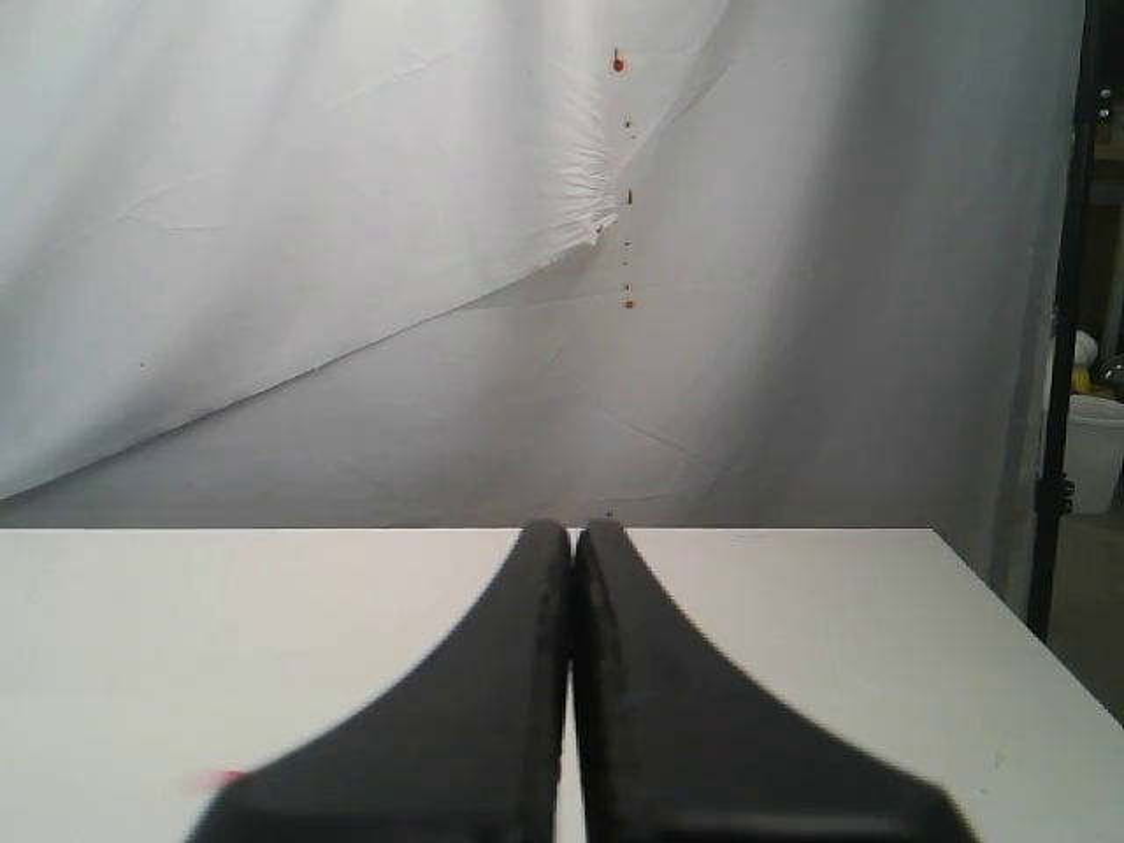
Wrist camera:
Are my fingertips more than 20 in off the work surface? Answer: No.
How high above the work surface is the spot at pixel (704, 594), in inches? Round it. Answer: 0 in.
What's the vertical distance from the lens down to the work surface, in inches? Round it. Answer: 12 in.
